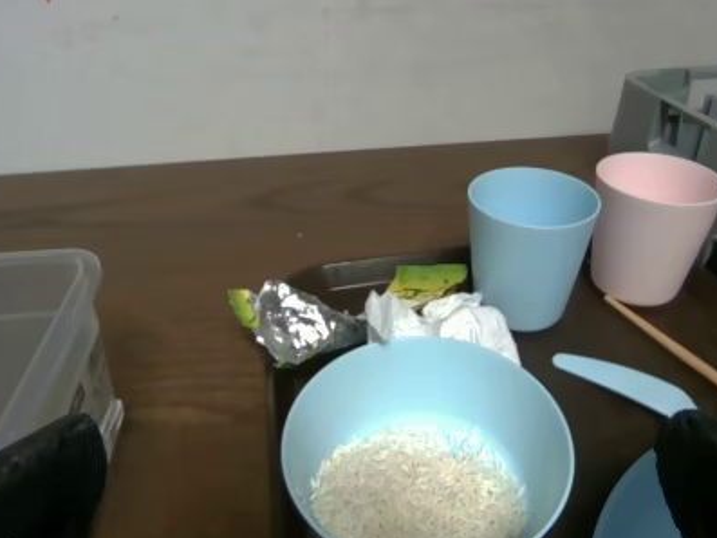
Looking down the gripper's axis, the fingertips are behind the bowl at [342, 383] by 0.15m.
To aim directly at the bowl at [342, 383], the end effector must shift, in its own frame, down.
